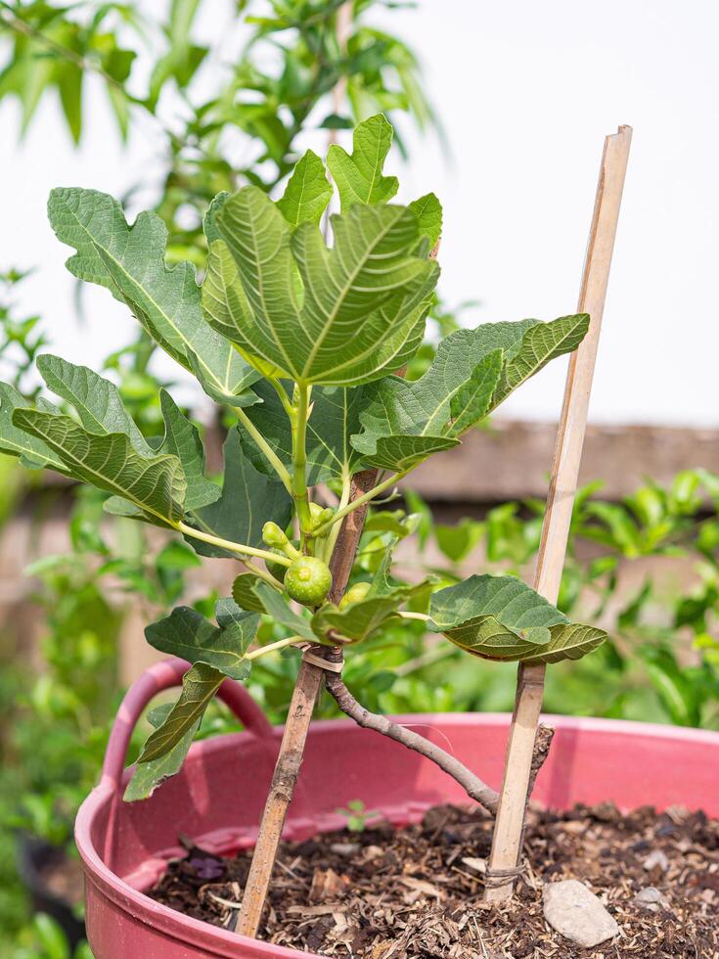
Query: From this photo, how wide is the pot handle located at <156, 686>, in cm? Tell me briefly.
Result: roughly 9 cm
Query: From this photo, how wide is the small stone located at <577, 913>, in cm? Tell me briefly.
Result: roughly 3 cm
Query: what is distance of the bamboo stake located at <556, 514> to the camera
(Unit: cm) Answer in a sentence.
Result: The depth is 87 cm.
